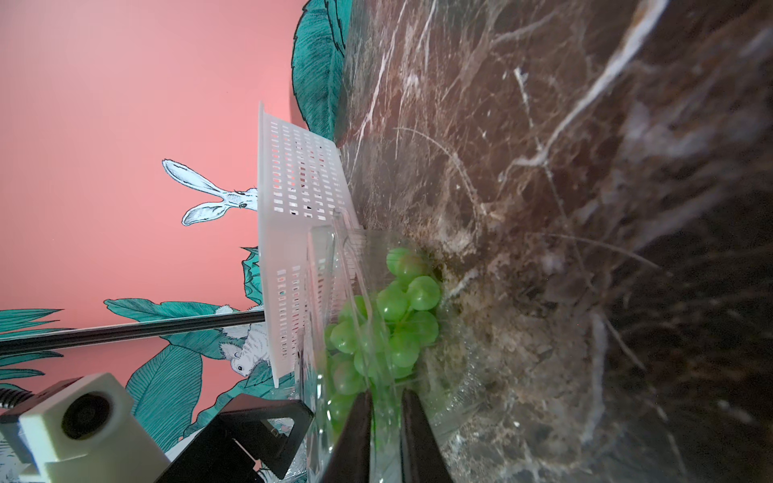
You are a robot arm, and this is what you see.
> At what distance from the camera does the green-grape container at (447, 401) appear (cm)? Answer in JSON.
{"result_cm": 16.4}
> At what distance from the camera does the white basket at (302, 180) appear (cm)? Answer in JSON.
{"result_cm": 30.5}
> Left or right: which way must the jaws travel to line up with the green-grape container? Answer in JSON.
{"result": "right"}
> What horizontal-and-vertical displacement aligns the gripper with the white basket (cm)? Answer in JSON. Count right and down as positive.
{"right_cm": -9.3, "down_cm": -1.6}
